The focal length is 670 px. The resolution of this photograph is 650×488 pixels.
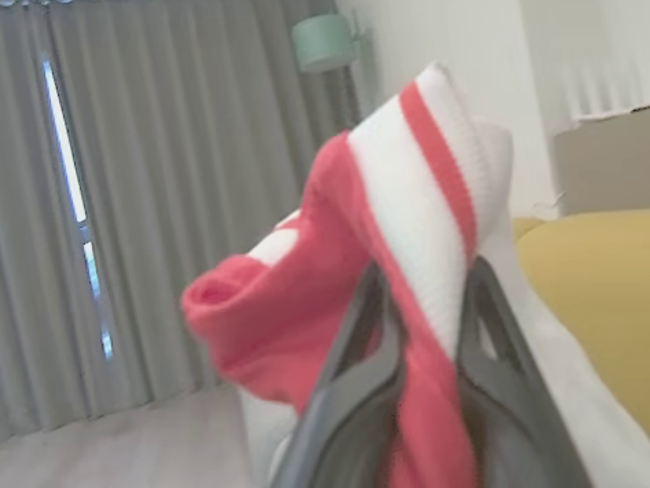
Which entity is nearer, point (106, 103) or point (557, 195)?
point (557, 195)

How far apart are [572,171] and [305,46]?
5.555 feet

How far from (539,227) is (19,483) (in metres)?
2.157

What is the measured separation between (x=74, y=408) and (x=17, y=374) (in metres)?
0.303

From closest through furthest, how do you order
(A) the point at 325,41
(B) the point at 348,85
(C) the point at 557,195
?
1. (C) the point at 557,195
2. (A) the point at 325,41
3. (B) the point at 348,85

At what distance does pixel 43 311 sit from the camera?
3.377m

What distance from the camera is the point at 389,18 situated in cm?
286.2

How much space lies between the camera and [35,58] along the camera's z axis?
3.376 meters

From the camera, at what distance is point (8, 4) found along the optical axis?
10.966ft

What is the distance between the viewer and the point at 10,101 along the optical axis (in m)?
3.357

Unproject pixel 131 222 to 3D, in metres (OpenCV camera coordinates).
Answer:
(-0.928, -0.111, 3.446)

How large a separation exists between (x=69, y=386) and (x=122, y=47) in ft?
5.435

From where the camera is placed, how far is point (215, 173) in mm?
3511

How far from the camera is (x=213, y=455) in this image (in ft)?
8.126

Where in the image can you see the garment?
(425, 206)

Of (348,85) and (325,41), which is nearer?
(325,41)

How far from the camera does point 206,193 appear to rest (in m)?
3.503

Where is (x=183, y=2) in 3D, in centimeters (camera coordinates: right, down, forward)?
(-70.5, -122.9, 349.3)
